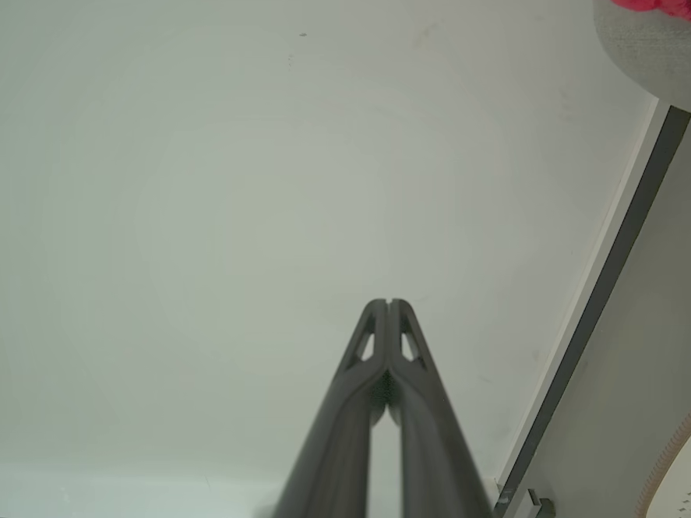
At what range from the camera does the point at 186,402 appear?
2.797ft

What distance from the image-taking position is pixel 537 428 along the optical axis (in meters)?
0.84

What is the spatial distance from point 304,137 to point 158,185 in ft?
0.81

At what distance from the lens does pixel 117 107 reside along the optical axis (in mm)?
588

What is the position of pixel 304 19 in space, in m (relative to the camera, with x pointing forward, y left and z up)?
(0.519, 0.053, 0.312)

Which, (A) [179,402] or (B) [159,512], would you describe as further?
(B) [159,512]

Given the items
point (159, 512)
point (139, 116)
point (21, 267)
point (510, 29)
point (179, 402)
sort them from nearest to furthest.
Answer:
point (510, 29)
point (139, 116)
point (21, 267)
point (179, 402)
point (159, 512)

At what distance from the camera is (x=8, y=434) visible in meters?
0.91

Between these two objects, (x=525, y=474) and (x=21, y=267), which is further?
(x=525, y=474)

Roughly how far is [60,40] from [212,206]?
0.28m

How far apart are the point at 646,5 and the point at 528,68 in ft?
1.26

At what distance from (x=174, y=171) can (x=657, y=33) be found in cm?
61.3

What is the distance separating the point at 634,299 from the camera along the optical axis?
2.022ft

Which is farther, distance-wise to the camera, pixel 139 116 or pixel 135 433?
pixel 135 433

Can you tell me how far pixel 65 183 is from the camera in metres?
0.65

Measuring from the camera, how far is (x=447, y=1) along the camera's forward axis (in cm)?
49.7

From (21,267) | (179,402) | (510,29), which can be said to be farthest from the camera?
(179,402)

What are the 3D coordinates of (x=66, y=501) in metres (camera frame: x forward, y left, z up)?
(1.036, 0.760, -0.658)

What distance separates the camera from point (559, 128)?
1.819ft

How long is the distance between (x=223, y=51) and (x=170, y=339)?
1.730ft

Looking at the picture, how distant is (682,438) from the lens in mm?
342

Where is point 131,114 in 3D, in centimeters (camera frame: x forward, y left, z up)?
(59.1, 30.7, 20.6)

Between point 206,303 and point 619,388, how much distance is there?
788 millimetres
